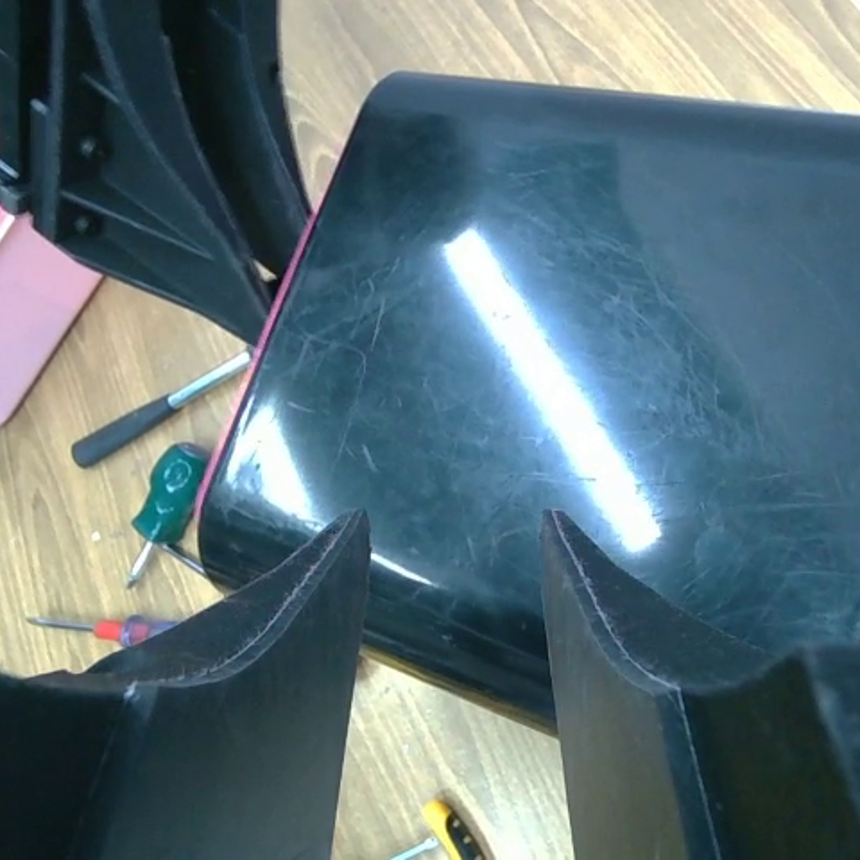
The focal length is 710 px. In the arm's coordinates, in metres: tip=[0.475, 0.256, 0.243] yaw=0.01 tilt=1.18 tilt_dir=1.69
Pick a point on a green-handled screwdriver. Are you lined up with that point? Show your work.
Green-handled screwdriver: at (180, 470)
Where the gripper would land if lowered vertically: (493, 546)
Gap right in the image ~ -0.229 m
Gap up in the image ~ 0.074 m
Image right, in the arm's axes = (cos(yaw), sin(yaw)) = (cos(0.01), sin(0.01)) = (1.000, 0.010)
Image up, in the arm's axes = (-sin(yaw), cos(yaw)) = (-0.010, 1.000)
Move = gap right * image right + gap up * image up = -0.229 * (1.000, 0.010) + 0.074 * (-0.010, 1.000) = (-0.230, 0.072) m
New position = tip + move = (0.475, 0.256) + (-0.230, 0.072) = (0.245, 0.328) m
Distance to move = sqrt((-0.230)**2 + 0.072**2) = 0.241 m
Lined up (within 0.02 m)? 0.241 >= 0.02, so no
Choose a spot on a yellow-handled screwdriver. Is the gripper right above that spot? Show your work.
Yellow-handled screwdriver: at (459, 832)
Where the gripper would land if lowered vertically: (493, 546)
Gap right in the image ~ -0.068 m
Gap up in the image ~ -0.111 m
Image right, in the arm's axes = (cos(yaw), sin(yaw)) = (cos(0.01), sin(0.01)) = (1.000, 0.010)
Image up, in the arm's axes = (-sin(yaw), cos(yaw)) = (-0.010, 1.000)
Move = gap right * image right + gap up * image up = -0.068 * (1.000, 0.010) + (-0.111) * (-0.010, 1.000) = (-0.067, -0.112) m
New position = tip + move = (0.475, 0.256) + (-0.067, -0.112) = (0.408, 0.144) m
Distance to move = sqrt((-0.067)**2 + (-0.112)**2) = 0.131 m
Lined up (within 0.02 m)? 0.131 >= 0.02, so no
